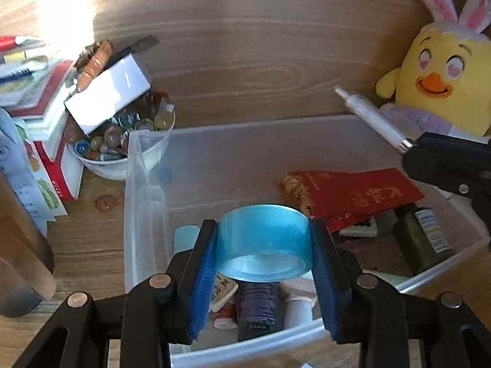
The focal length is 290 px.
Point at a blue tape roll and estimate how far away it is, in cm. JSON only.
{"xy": [264, 243], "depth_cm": 9.3}
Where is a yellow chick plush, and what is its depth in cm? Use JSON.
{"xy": [450, 74], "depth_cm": 26.2}
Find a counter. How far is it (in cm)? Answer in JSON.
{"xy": [89, 264], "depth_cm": 18.7}
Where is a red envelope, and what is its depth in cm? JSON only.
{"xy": [358, 197], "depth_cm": 23.2}
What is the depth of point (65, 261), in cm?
18.3
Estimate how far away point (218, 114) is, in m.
0.334
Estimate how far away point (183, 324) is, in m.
0.063
